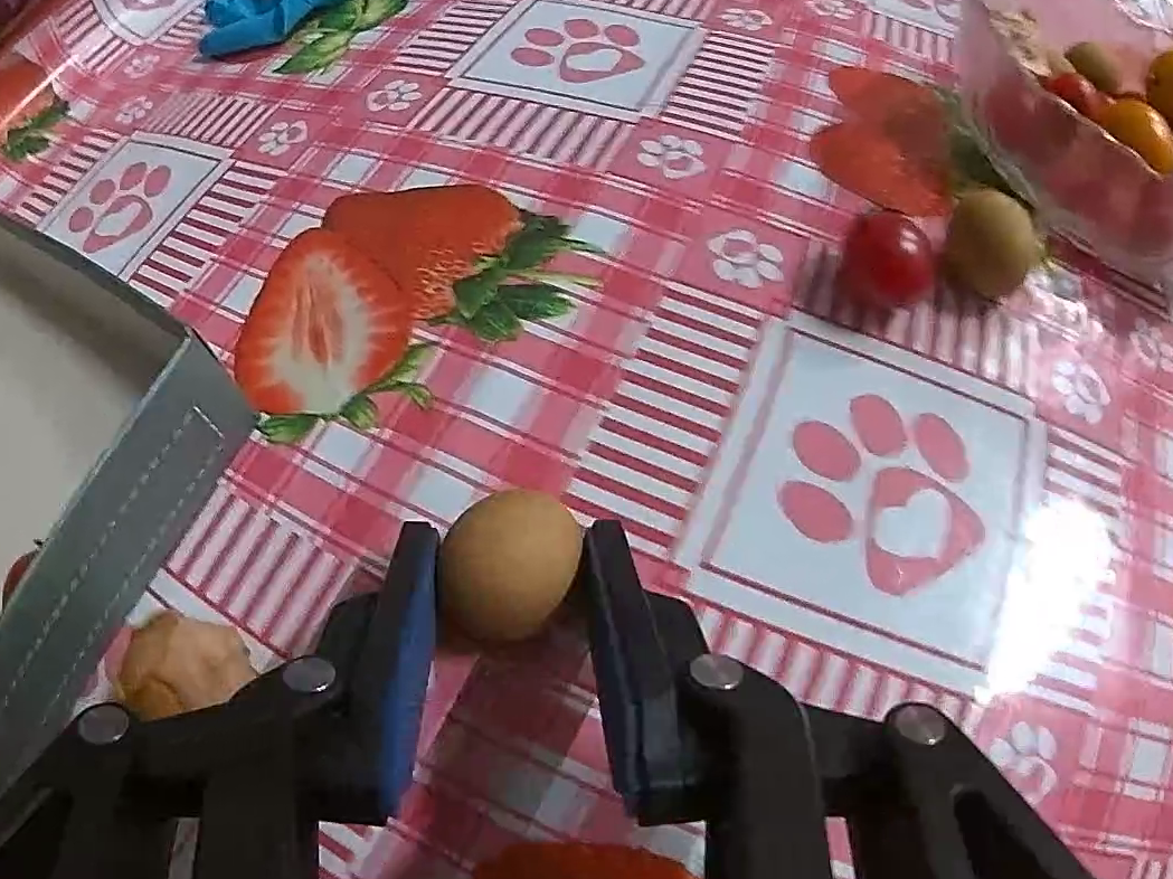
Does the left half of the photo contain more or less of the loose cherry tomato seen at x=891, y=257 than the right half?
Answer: less
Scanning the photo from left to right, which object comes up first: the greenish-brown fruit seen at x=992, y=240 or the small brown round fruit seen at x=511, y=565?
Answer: the small brown round fruit
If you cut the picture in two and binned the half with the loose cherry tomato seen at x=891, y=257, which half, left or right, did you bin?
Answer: right
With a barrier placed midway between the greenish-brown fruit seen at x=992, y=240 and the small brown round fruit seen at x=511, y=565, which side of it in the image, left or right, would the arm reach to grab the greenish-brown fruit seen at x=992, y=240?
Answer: right
